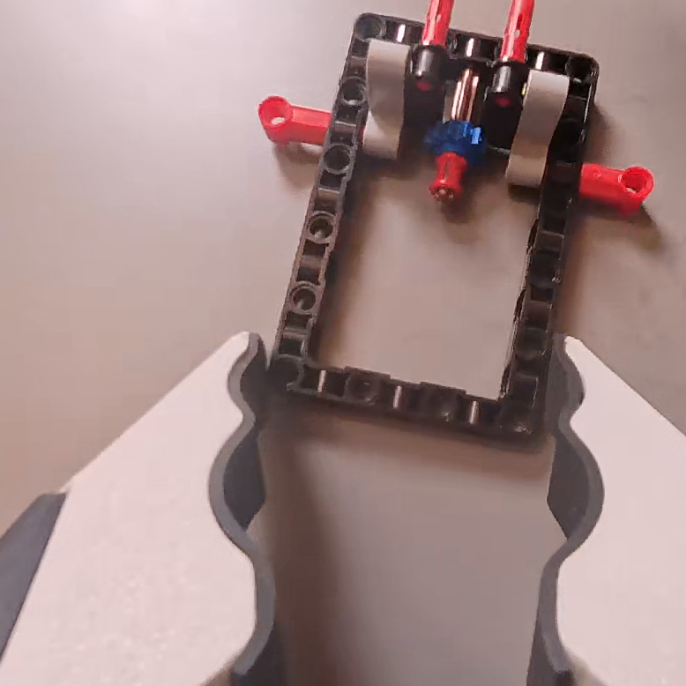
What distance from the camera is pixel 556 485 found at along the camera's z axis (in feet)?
0.346

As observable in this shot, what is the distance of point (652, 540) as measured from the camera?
0.080 metres

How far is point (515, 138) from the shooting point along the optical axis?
15.2cm

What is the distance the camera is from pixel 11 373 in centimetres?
16.3

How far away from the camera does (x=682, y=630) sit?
2.70 inches

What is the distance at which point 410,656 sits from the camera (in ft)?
0.451

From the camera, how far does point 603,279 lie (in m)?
0.157

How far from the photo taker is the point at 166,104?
17.9cm

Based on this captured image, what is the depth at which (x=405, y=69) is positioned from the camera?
0.149 meters
